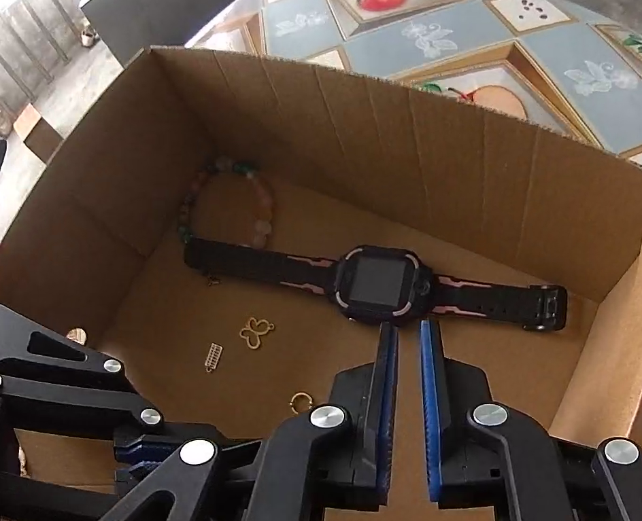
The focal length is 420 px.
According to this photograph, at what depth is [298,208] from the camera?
27.4 centimetres

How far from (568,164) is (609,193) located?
0.02 m

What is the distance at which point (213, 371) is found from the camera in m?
0.24

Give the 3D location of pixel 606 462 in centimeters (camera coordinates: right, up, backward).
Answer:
(4.7, -3.7, -5.4)

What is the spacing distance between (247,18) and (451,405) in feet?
1.48

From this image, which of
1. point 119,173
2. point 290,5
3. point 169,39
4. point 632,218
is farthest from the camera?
point 169,39

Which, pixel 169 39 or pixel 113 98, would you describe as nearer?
pixel 113 98

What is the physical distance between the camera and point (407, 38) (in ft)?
1.05

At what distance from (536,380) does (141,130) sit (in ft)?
0.92

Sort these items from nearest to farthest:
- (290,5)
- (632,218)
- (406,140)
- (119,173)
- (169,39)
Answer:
(632,218)
(406,140)
(119,173)
(290,5)
(169,39)

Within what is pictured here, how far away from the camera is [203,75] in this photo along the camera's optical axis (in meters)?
0.23

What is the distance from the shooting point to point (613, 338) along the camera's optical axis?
134 mm

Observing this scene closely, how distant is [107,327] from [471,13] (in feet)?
1.31

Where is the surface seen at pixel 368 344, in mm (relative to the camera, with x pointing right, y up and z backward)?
(25, -46, -227)

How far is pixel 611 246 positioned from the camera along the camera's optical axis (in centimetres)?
14.8

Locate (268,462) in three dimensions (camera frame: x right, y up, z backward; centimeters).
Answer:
(-1.1, -3.5, -6.7)

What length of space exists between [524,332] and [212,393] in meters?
0.18

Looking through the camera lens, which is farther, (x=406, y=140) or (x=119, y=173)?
(x=119, y=173)

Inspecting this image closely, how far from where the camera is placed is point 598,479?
0.06 meters

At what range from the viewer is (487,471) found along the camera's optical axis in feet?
0.21

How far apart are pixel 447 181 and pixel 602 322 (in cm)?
10.2

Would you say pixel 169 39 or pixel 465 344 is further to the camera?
pixel 169 39

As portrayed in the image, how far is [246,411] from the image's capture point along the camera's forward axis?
23.1cm
